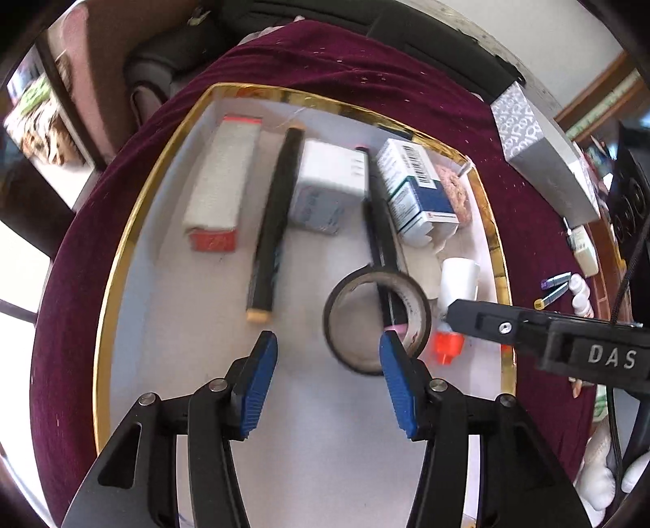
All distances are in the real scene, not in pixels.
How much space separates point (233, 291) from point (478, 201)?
198mm

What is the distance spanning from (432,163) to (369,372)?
0.508 feet

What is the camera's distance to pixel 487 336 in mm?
105

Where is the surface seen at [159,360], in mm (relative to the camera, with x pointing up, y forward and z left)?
(-44, 103, 86)

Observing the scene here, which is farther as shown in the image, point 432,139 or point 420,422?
point 432,139

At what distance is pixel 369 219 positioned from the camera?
0.528 feet

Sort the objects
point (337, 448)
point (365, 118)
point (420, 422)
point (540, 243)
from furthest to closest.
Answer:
point (540, 243)
point (365, 118)
point (337, 448)
point (420, 422)

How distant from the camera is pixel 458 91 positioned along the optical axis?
1.172ft

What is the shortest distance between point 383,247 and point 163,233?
0.432ft

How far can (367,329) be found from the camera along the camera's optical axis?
142 millimetres

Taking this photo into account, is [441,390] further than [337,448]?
No

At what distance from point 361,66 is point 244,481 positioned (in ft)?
1.47

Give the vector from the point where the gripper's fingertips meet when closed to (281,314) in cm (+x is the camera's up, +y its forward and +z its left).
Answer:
(1.4, 0.0, 2.4)

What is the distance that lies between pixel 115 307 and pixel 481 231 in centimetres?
23.9

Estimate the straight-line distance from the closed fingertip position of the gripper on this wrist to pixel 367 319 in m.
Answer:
0.03

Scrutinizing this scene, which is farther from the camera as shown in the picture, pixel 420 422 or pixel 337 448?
pixel 337 448

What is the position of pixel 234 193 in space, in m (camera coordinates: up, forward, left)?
(0.041, 0.116, 0.047)

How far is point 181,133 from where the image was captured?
10.6 cm

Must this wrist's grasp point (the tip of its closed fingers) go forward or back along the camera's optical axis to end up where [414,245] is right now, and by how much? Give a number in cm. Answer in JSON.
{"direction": "forward", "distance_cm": 3.6}

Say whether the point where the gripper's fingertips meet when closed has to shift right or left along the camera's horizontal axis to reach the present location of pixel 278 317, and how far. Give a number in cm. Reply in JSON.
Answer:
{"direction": "left", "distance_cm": 2.5}

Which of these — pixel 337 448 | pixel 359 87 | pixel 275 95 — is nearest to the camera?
pixel 337 448

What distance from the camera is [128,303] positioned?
8.6 centimetres

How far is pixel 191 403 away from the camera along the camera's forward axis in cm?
6.3

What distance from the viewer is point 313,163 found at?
115mm

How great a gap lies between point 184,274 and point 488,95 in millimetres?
1573

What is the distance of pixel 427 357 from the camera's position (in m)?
0.15

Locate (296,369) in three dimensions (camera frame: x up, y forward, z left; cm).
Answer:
(-5.0, 12.4, 1.5)
